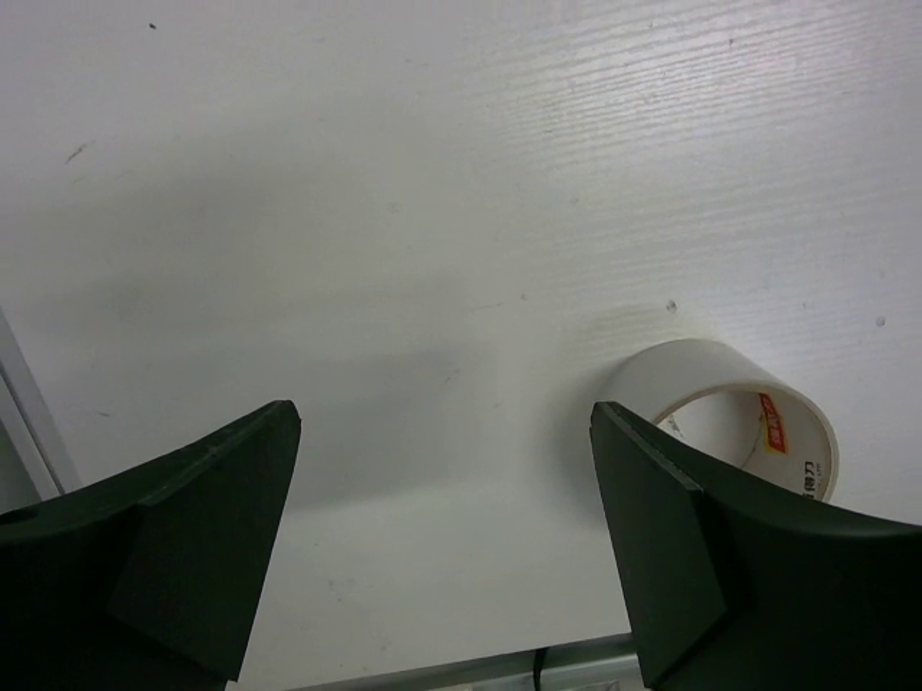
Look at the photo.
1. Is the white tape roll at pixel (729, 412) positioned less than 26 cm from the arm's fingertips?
yep
